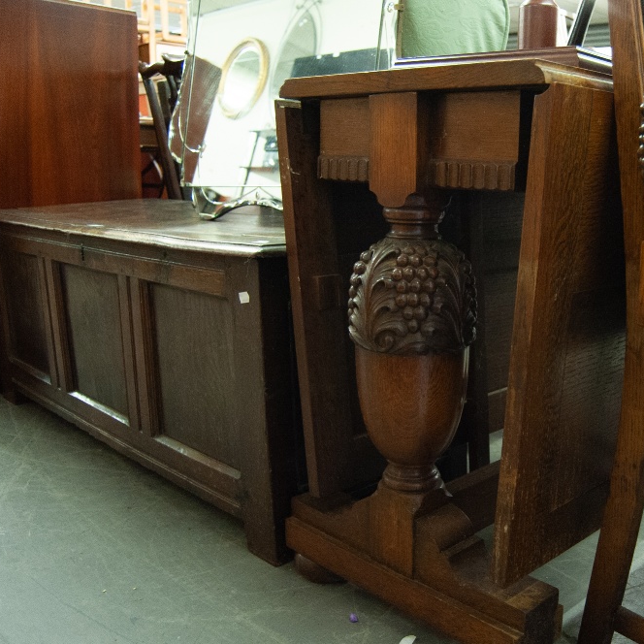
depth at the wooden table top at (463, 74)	3.8 ft
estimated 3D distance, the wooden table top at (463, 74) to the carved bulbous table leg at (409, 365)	1.2 ft
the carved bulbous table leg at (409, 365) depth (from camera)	4.2 ft
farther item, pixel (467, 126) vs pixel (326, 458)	pixel (326, 458)
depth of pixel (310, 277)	4.7 ft
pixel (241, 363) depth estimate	4.9 ft
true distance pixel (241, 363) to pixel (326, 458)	0.6 ft
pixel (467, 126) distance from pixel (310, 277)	1.2 ft
